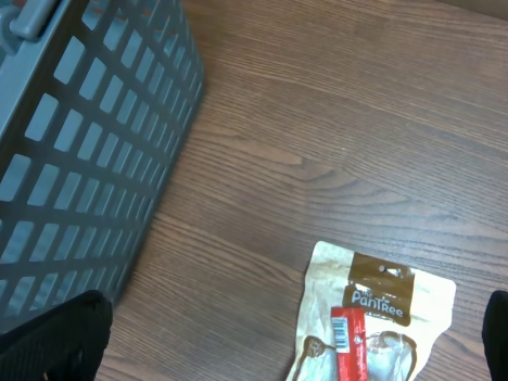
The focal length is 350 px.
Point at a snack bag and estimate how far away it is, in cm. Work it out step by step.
Position in the image: (378, 304)
Opposite edges: (299, 310), (438, 335)
Size in pixels = sqrt((438 - 299)^2 + (335 - 310)^2) = 141 px
True size ≈ 14.5 cm
Depth = focal length * true size / size in pixels = 350 * 14.5 / 141 = 36.0 cm
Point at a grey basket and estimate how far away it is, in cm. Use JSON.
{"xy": [56, 175], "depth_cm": 21.5}
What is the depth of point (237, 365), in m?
0.382
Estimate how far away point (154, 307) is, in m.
0.400
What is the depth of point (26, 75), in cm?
15.4
